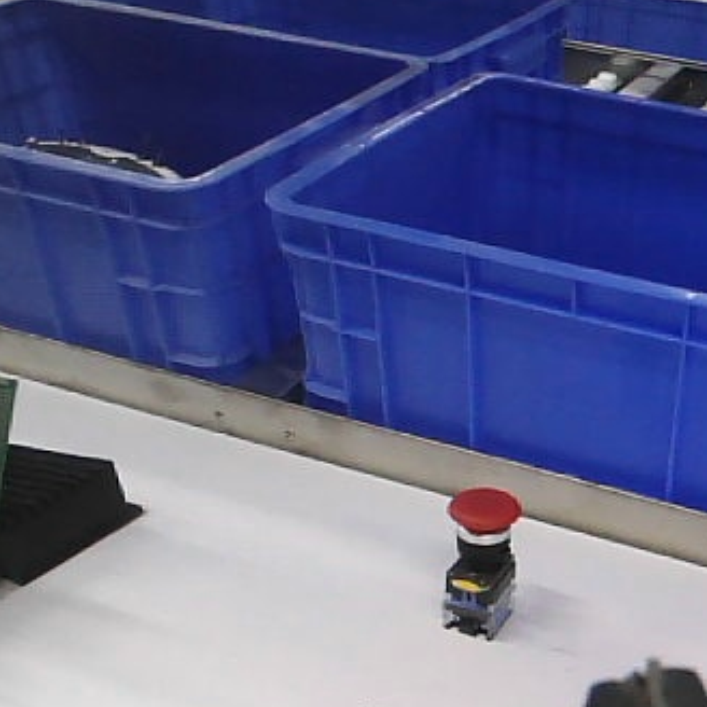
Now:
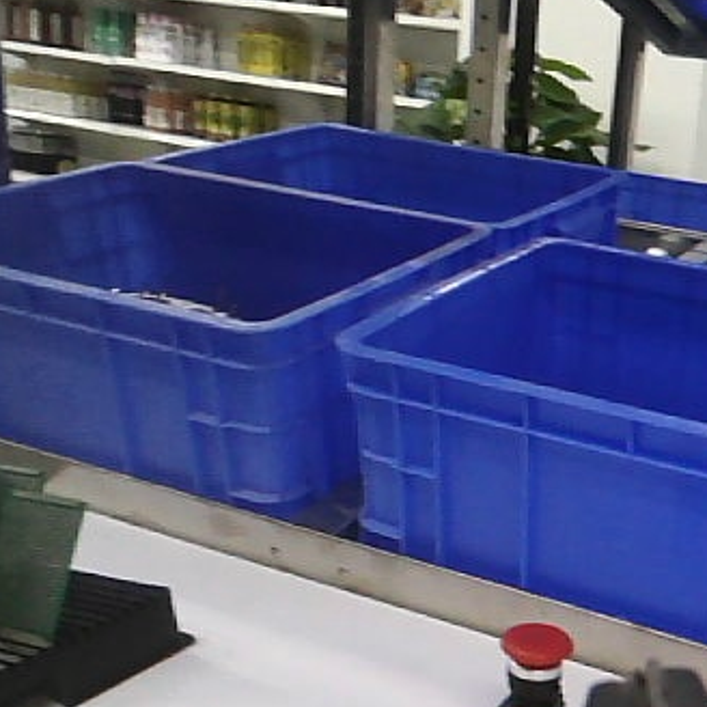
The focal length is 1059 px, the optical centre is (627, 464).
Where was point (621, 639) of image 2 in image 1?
[571, 495]
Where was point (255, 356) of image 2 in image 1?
[182, 216]
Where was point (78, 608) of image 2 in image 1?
[20, 485]
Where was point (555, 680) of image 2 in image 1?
[504, 542]
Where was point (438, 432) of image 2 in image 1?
[377, 293]
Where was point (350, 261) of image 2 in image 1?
[277, 102]
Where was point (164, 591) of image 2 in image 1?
[108, 464]
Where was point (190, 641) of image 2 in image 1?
[139, 512]
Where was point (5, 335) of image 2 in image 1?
out of view
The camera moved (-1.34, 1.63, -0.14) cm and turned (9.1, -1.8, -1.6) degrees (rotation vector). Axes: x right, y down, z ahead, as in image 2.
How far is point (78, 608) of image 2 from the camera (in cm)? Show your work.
Same point in image 1: (20, 485)
Lens distortion: too large to triangulate
Depth ≈ 61.0 cm
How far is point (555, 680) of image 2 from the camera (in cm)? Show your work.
Same point in image 1: (504, 542)
Lens distortion: small
Corrected for the turn = (504, 542) rotated by (-9.1, 1.8, 1.6) degrees = (531, 711)
Parallax in y = 711 - 680 = 31 px
Pixels from centre = 711 - 464 = 247 px
Depth = (focal length · move down - pixels from centre · move ahead) / parallax = (1059 · 1.63 - 247 · (-0.14)) / 31 = (1726.17 - (-34.58)) / 31 = 1760.75 / 31 = 56.8 cm
